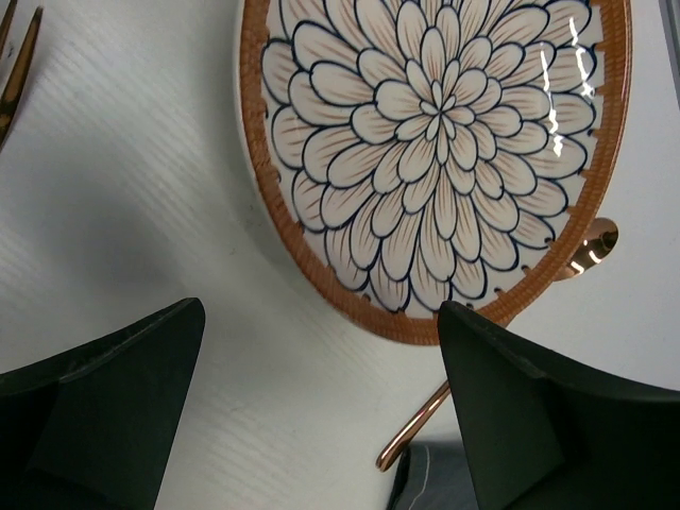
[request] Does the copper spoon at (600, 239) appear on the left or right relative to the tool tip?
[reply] right
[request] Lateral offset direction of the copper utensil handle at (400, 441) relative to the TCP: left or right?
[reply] right
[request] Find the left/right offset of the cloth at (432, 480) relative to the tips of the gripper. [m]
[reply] 0.065 m right
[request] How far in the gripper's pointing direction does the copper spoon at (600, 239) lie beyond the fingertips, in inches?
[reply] about 3.6 in
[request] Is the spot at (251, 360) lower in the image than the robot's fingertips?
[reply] yes
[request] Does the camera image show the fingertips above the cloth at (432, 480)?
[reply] yes
